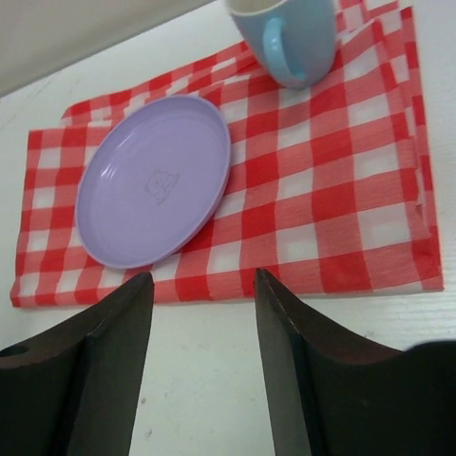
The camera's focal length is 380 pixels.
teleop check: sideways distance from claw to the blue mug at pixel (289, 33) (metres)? 0.063 metres right
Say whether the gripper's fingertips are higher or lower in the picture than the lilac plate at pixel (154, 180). lower
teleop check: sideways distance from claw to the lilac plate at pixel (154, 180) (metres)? 0.061 metres left
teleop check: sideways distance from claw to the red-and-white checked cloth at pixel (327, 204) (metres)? 0.090 metres right
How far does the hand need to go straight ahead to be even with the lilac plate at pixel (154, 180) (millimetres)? around 225 millimetres
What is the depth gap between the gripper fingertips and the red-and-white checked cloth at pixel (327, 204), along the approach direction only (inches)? around 4.6 inches
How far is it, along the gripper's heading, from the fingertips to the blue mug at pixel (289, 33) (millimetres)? around 224 millimetres
